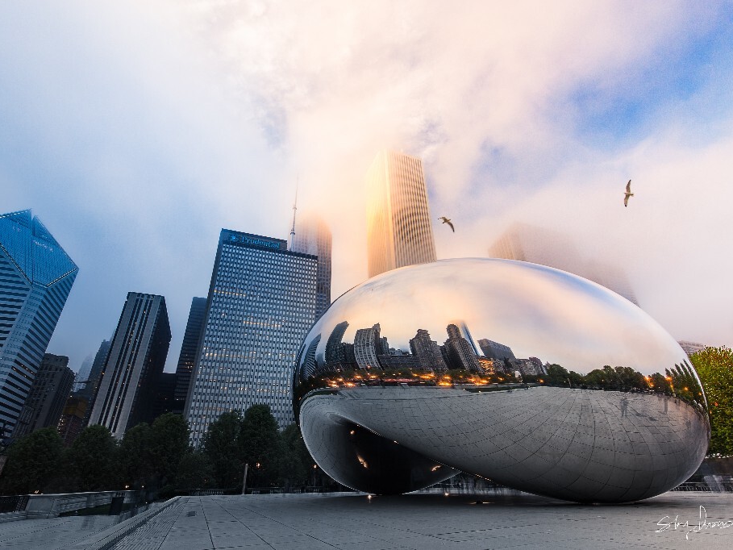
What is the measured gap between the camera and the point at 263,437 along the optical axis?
1635 inches

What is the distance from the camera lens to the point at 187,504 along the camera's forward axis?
44.2 feet

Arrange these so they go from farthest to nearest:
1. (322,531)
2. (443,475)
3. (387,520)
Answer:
(443,475)
(387,520)
(322,531)

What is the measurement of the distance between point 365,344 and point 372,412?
4.83 ft

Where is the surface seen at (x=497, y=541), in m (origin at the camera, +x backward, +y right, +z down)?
(-4.17, 1.43, 2.91)

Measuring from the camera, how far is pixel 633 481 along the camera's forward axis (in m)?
7.78

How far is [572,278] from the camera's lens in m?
9.17

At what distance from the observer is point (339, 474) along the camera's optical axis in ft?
36.6

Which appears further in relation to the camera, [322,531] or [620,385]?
[620,385]

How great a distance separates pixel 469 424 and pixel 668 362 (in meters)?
4.44

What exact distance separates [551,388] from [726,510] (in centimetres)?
400

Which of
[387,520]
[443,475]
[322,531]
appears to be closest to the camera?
[322,531]

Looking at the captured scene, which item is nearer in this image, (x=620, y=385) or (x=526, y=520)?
(x=526, y=520)

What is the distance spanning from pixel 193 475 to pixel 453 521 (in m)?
46.4

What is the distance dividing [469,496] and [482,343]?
889 centimetres

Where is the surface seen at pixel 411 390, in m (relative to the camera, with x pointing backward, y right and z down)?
(-7.76, 0.92, 2.37)

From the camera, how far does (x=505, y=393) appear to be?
732 centimetres

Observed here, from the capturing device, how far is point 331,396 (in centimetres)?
873

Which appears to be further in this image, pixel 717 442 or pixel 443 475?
pixel 717 442

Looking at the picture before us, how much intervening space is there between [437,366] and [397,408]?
1.28m

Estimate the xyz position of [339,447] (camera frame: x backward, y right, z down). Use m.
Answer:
(-10.17, -0.71, 4.63)

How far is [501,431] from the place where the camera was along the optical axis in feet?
24.8

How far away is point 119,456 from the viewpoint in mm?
41180
